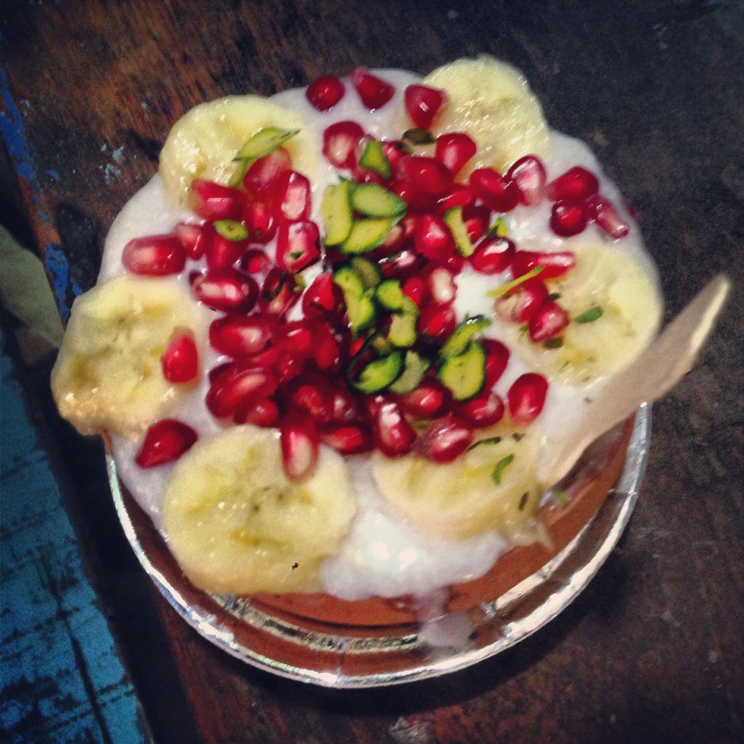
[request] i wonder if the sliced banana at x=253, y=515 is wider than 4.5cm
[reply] No
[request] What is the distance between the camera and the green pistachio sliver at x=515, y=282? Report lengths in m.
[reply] Its depth is about 0.174m.
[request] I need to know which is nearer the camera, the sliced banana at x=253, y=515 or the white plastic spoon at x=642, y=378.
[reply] The white plastic spoon is closer to the camera.
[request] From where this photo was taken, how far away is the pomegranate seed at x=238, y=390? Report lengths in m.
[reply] Close to 0.169m.
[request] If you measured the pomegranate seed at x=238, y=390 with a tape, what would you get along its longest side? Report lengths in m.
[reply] I'd guess 0.012m.
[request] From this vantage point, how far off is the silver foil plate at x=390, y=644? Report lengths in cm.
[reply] 18.1cm or so.
